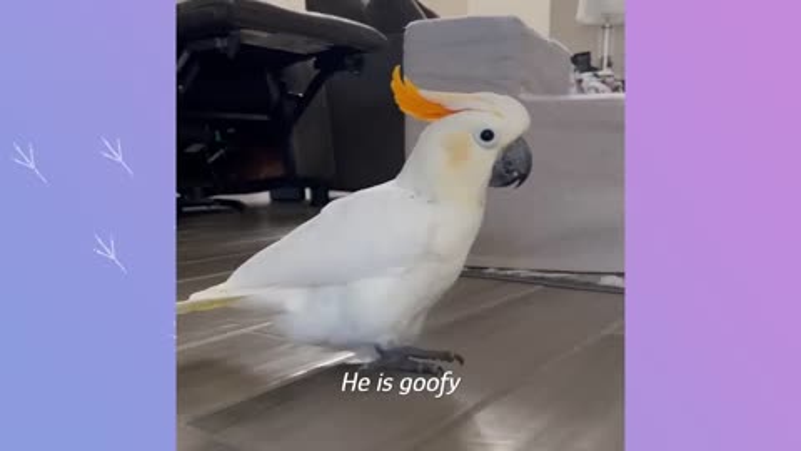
The white cockatoo appears at a camera distance of 85.0 cm.
